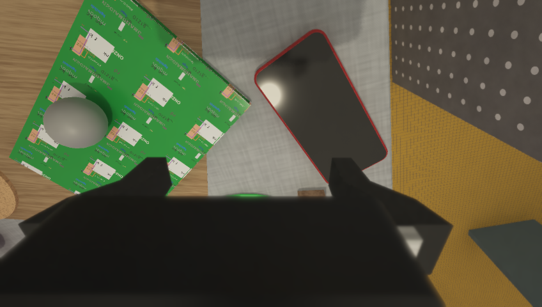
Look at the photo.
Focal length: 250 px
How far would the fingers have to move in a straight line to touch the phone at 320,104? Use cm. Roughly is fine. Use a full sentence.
The gap between the jaw tips and the phone at 320,104 is about 13 centimetres.
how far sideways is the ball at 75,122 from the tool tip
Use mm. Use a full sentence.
I need to move sideways to line up with the ball at 75,122, and the move is 141 millimetres left.
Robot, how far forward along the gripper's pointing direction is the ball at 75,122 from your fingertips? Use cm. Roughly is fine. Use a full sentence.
Along the gripper's pointing direction, the ball at 75,122 lies ahead of the fingertips by 8 centimetres.
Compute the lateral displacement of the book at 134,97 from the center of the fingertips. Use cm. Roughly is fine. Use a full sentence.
For the fingers to line up with the book at 134,97, the hand should shift 11 centimetres left.
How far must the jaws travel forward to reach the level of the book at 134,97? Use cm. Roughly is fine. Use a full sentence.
Along the tool axis, the book at 134,97 sits beyond the tool tip by 12 centimetres.
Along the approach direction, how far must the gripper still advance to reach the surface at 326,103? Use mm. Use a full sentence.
Measured along the approach axis, the fingertips are short of the surface at 326,103 by 119 millimetres.
